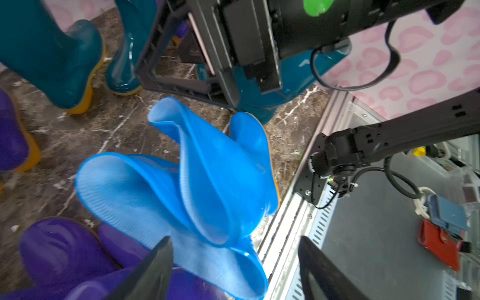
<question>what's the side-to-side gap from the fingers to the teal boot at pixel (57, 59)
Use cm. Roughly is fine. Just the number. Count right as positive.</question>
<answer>-33</answer>
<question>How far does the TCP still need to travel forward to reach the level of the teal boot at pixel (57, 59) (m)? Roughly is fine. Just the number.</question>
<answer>0.29</answer>
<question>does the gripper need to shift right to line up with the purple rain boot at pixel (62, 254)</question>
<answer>no</answer>
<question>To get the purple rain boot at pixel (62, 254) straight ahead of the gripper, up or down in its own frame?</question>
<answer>down</answer>
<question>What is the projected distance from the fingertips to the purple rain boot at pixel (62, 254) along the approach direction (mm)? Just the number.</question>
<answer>107</answer>
